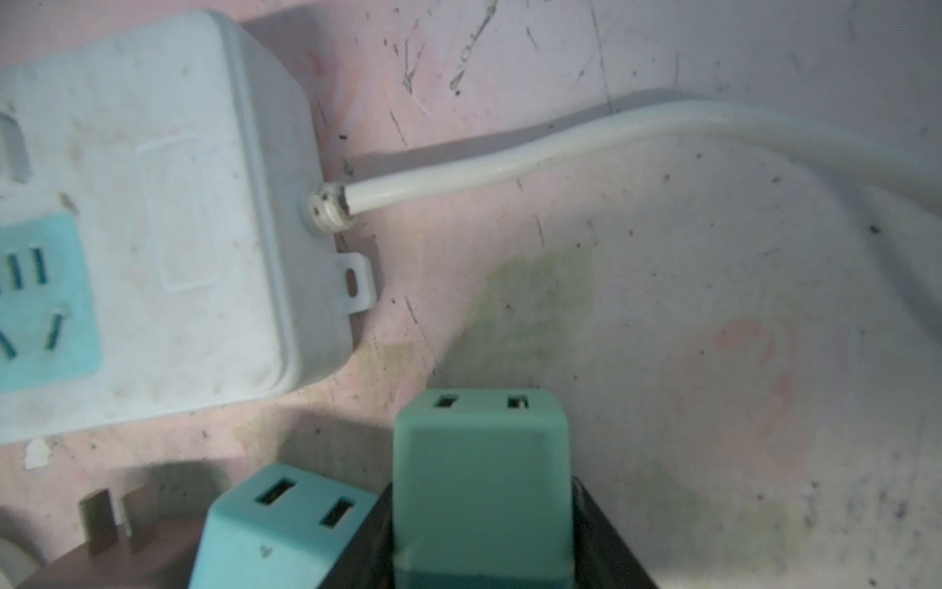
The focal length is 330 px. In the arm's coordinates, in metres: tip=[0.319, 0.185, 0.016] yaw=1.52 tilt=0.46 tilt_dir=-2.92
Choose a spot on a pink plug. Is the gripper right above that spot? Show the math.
Pink plug: pixel (107, 521)
Spot straight below the gripper: (475, 497)
Error right in the image ≈ -0.104 m
Error up in the image ≈ -0.006 m
Image right, in the arm's axes = (cos(yaw), sin(yaw)) = (cos(1.52), sin(1.52)) = (0.051, 0.999)
Image up, in the arm's axes = (-sin(yaw), cos(yaw)) = (-0.999, 0.051)
Move = error right · image right + error up · image up = -0.104 · (0.051, 0.999) + (-0.006) · (-0.999, 0.051) = (0.001, -0.104) m
New position = tip + move = (0.319, 0.185) + (0.001, -0.104) = (0.320, 0.081) m
Distance to move = √(0.001² + (-0.104)²) = 0.104 m
Lined up (within 0.02 m)? 0.104 ≥ 0.02, so no
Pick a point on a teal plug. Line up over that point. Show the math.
Teal plug: pixel (280, 530)
Spot straight below the gripper: (475, 497)
Error right in the image ≈ -0.044 m
Error up in the image ≈ 0.002 m
Image right, in the arm's axes = (cos(yaw), sin(yaw)) = (cos(1.52), sin(1.52)) = (0.051, 0.999)
Image up, in the arm's axes = (-sin(yaw), cos(yaw)) = (-0.999, 0.051)
Move = error right · image right + error up · image up = -0.044 · (0.051, 0.999) + 0.002 · (-0.999, 0.051) = (-0.004, -0.044) m
New position = tip + move = (0.319, 0.185) + (-0.004, -0.044) = (0.315, 0.141) m
Distance to move = √((-0.004)² + (-0.044)²) = 0.044 m
Lined up to begin with (within 0.02 m)? 0.044 ≥ 0.02, so no
